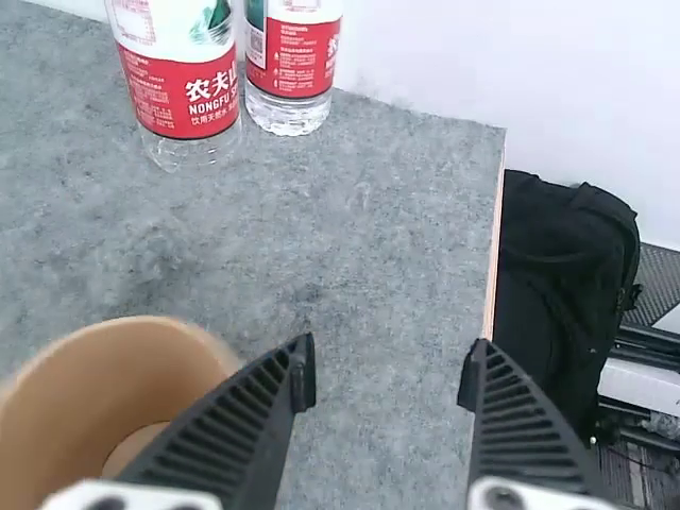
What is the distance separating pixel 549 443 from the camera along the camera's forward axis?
0.286 feet

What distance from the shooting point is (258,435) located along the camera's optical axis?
9.2 centimetres

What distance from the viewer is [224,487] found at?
81 mm

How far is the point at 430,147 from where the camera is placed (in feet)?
1.147

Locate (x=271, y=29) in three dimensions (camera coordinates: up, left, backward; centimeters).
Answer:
(13.2, 4.6, -28.0)

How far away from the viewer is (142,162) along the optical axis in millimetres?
300

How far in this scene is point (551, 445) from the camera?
3.42 inches

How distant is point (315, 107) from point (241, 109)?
55 millimetres

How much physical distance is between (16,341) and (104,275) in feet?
0.163

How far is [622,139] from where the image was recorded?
1.453 ft

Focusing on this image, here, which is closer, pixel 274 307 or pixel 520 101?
pixel 274 307

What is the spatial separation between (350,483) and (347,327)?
77 millimetres

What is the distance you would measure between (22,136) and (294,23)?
0.182 metres

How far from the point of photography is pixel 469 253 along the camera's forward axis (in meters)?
0.304

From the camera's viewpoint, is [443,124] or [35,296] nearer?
[35,296]

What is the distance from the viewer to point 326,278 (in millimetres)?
277

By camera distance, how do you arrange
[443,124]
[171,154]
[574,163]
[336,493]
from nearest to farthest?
[336,493], [171,154], [443,124], [574,163]

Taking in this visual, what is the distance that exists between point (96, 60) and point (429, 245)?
0.274 m

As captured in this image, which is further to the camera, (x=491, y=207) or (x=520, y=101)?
(x=520, y=101)

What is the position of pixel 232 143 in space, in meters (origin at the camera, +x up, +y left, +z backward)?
(0.073, 0.078, -0.315)

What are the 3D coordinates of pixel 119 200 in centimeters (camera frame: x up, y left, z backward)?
(3.2, 13.5, -28.2)

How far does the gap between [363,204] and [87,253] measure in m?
0.162

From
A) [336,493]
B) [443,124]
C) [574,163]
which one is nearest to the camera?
[336,493]
